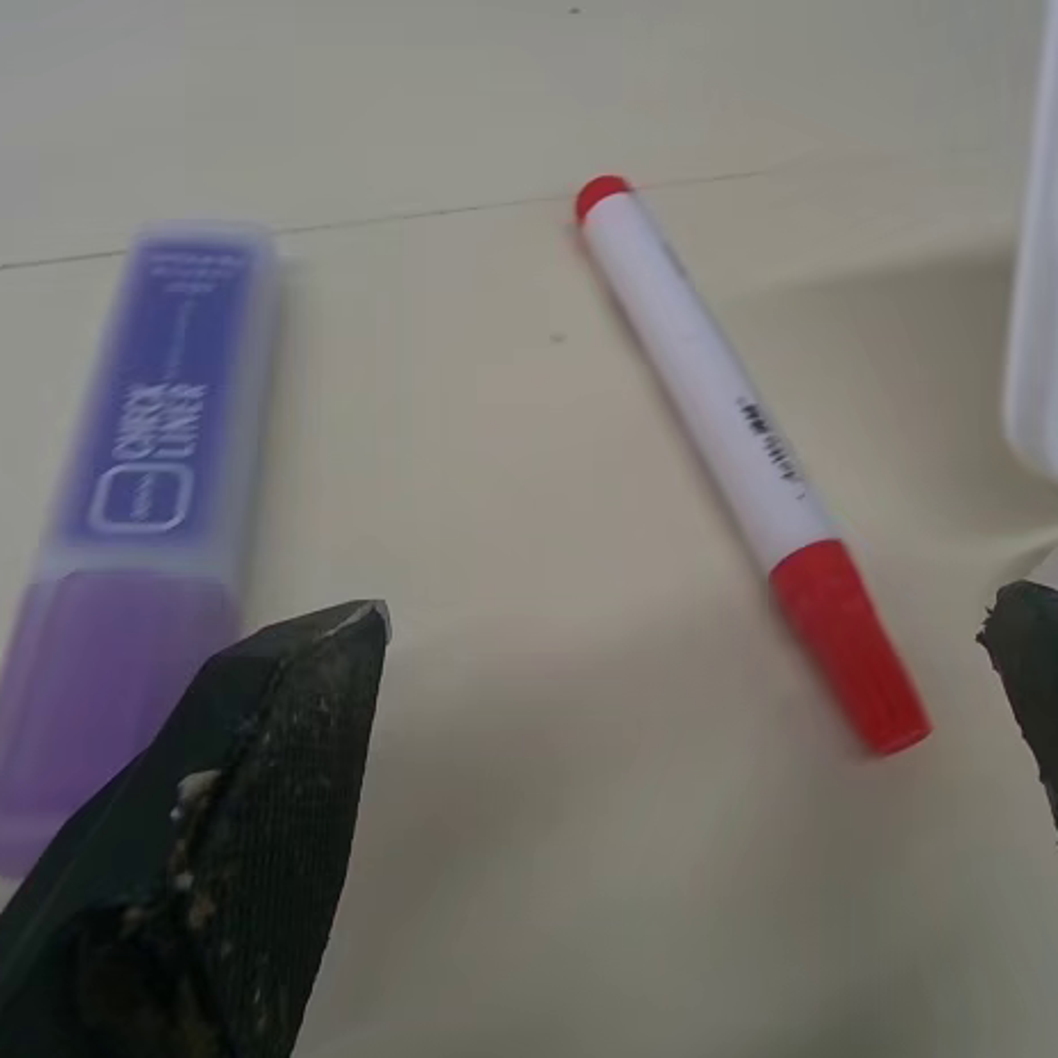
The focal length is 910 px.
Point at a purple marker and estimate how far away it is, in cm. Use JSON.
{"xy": [124, 523], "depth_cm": 12.8}
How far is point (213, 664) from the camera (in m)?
0.08
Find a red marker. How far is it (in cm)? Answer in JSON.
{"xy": [749, 486], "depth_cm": 15.5}
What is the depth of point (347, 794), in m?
0.09
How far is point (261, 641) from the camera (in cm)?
8.2
